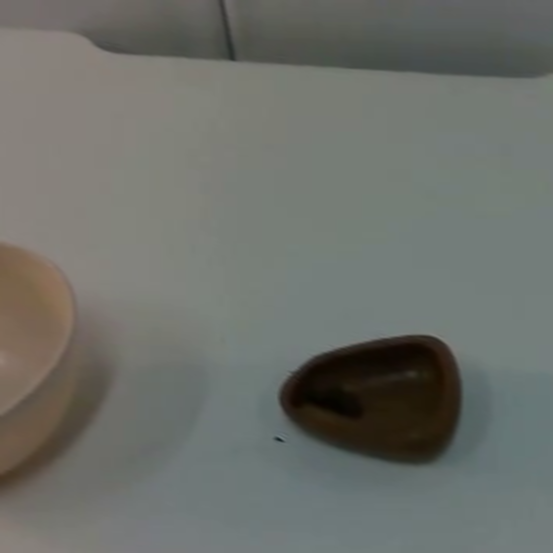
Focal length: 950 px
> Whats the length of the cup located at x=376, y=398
around 3.7in
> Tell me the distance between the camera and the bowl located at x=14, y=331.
around 21.2in
